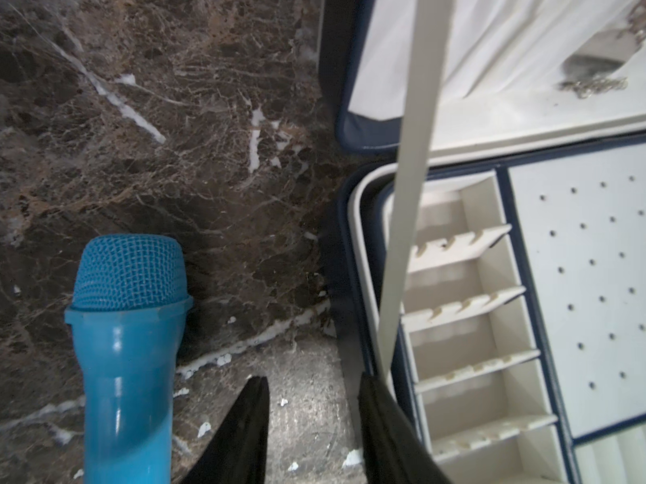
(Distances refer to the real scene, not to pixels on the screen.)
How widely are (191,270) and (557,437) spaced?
0.181 metres

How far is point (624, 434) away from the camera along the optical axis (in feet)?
0.370

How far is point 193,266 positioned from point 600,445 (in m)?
0.199

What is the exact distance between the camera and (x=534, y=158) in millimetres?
115

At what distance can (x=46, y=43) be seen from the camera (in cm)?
15.2

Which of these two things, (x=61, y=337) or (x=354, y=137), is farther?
(x=61, y=337)

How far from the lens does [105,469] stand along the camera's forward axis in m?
0.113

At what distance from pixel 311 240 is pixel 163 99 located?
0.121 meters

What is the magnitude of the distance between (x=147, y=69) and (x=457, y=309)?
0.682 feet

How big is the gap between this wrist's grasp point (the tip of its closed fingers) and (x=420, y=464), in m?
0.043

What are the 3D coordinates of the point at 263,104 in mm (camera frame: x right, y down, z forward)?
(-38, -82, 170)

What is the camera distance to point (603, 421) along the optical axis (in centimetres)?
11.1

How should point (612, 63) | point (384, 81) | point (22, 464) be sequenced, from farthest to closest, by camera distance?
1. point (22, 464)
2. point (612, 63)
3. point (384, 81)

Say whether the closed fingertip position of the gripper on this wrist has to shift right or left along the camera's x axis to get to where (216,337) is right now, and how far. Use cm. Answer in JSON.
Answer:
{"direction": "left", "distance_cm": 5.9}

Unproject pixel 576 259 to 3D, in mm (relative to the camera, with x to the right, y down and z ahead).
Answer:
(103, 6, 115)

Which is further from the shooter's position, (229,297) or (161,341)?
(229,297)

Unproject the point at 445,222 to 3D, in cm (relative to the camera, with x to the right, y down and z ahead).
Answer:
(5.7, -0.9, 12.9)

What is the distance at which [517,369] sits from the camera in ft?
0.384

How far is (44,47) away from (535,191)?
0.270 m

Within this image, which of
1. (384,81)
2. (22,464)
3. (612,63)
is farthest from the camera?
(22,464)

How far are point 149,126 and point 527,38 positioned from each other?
0.608 feet

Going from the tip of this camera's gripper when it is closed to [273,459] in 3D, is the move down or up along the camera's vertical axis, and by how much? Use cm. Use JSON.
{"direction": "down", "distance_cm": 6.8}

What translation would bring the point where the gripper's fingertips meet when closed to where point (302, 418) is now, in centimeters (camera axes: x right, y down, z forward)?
(-0.9, 4.9, 6.4)

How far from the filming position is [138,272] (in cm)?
11.4

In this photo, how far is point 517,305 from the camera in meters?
0.112

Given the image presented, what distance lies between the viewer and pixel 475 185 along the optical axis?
12.1 centimetres

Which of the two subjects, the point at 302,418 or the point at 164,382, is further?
the point at 302,418
